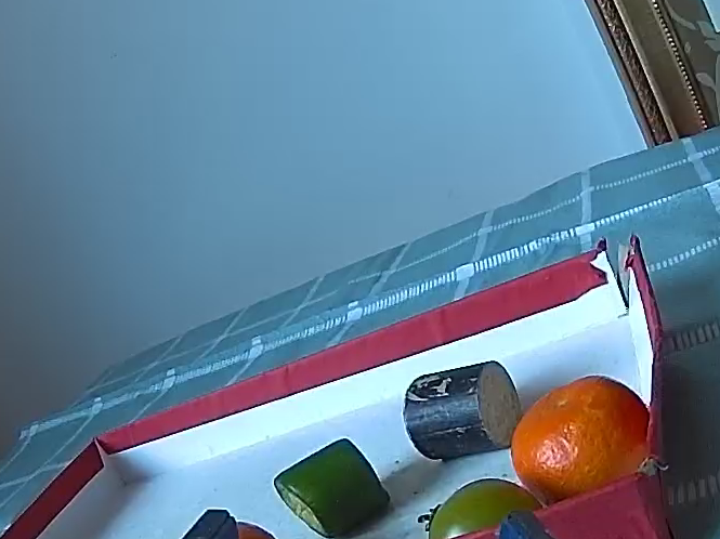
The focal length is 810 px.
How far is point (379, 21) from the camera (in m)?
0.894
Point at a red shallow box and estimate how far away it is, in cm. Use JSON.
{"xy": [140, 485], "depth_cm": 45.2}
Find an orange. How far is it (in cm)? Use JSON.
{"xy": [579, 436], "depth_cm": 23.0}
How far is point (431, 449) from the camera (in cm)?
31.2
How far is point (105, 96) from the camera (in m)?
0.942
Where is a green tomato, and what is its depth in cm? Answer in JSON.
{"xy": [476, 504], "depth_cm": 22.4}
